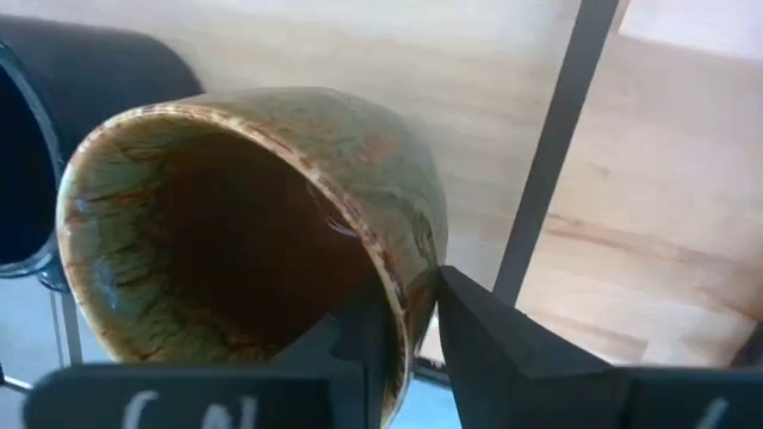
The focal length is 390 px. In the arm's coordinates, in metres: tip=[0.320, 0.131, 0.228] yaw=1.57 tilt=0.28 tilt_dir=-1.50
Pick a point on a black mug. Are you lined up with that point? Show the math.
Black mug: pixel (72, 107)
Where the gripper would land: (455, 188)
Offset right in the image ~ -0.125 m
Offset up in the image ~ 0.042 m
Image right, in the arm's axes = (cos(yaw), sin(yaw)) = (cos(1.57), sin(1.57)) = (0.001, 1.000)
Image up, in the arm's axes = (-sin(yaw), cos(yaw)) = (-1.000, 0.001)
Move = offset right * image right + offset up * image up = -0.125 * (0.001, 1.000) + 0.042 * (-1.000, 0.001) = (-0.042, -0.125) m
Goal = tip + move = (0.320, 0.131) + (-0.042, -0.125) = (0.278, 0.006) m
Length of the move = sqrt((-0.042)**2 + (-0.125)**2) = 0.132 m
Lined up (within 0.02 m)? 0.132 >= 0.02, so no
